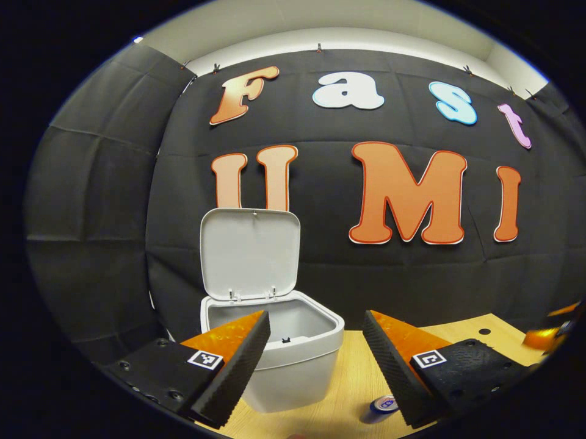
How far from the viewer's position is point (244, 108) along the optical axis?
0.630m

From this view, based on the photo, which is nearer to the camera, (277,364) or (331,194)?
(277,364)

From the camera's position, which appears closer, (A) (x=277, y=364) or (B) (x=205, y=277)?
(A) (x=277, y=364)

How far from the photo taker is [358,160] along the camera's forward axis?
49.2 cm

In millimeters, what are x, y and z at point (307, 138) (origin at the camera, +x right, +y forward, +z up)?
(38, 544, 281)

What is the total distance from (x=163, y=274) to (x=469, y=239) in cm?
117.2

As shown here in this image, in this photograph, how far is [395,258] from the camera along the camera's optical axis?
0.496m

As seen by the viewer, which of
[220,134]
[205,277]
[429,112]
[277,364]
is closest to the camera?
[277,364]

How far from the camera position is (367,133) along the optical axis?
486mm

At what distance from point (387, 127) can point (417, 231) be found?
36.1cm

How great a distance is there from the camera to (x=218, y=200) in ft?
2.192

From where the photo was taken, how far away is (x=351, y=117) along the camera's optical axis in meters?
0.501

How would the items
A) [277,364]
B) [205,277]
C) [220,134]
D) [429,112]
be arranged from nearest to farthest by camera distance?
[277,364] < [205,277] < [429,112] < [220,134]

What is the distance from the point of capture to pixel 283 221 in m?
0.409

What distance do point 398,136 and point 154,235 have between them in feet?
3.236

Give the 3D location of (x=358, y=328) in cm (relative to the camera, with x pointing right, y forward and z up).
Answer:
(22.4, 57.2, -45.4)

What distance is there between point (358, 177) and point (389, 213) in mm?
139

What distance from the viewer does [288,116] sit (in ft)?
1.871

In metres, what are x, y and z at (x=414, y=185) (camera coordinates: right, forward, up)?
(0.328, 0.443, 0.107)

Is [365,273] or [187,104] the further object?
[187,104]

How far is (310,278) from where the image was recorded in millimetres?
584

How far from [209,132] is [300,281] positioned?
0.746 m

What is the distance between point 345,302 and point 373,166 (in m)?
0.490
